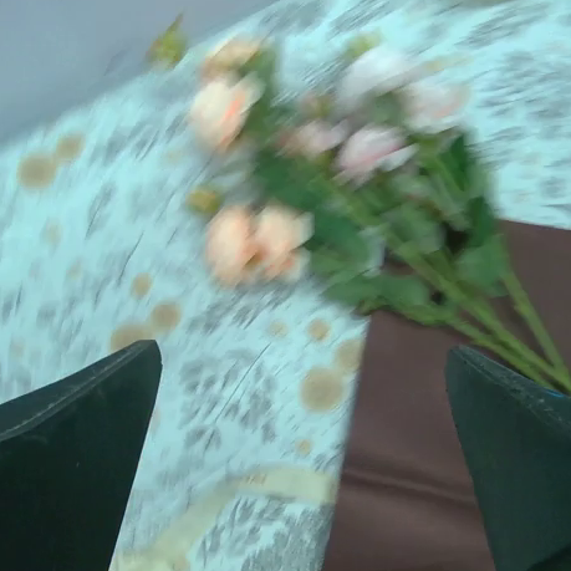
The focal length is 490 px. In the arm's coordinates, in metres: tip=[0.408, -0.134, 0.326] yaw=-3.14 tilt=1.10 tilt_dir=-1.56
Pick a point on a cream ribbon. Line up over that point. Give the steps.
Cream ribbon: pixel (158, 566)
Going straight down, the gripper lands at: (306, 387)
Gap right in the image ≈ -0.126 m
Gap up in the image ≈ -0.153 m
Image right, in the arm's axes = (cos(yaw), sin(yaw)) = (cos(-3.14), sin(-3.14)) = (-1.000, -0.002)
Image up, in the arm's axes = (-sin(yaw), cos(yaw)) = (0.002, -1.000)
Move = gap right × image right + gap up × image up = -0.126 × (-1.000, -0.002) + (-0.153) × (0.002, -1.000) = (0.126, 0.153) m
Goal = tip + move = (0.408, -0.134) + (0.126, 0.153) = (0.534, 0.019) m
Length of the move = √(0.126² + 0.153²) = 0.198 m
Lined up to begin with (within 0.02 m)? 0.198 ≥ 0.02, so no
